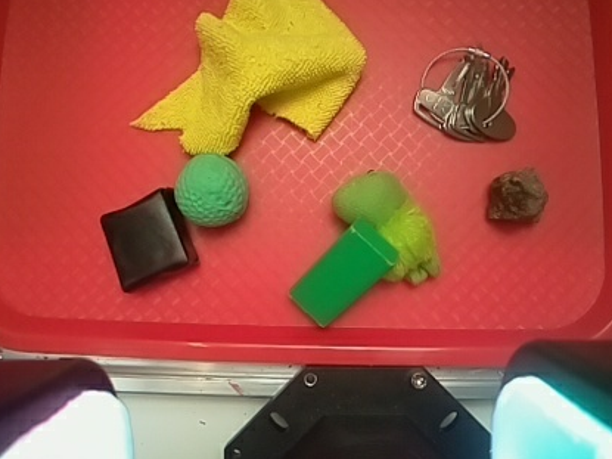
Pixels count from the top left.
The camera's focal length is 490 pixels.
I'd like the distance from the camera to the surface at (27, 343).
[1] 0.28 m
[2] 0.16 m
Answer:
1
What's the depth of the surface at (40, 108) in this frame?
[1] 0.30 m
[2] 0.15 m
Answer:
1
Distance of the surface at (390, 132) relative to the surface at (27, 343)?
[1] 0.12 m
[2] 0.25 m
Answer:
2
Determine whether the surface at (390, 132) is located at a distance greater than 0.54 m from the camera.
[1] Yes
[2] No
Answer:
2
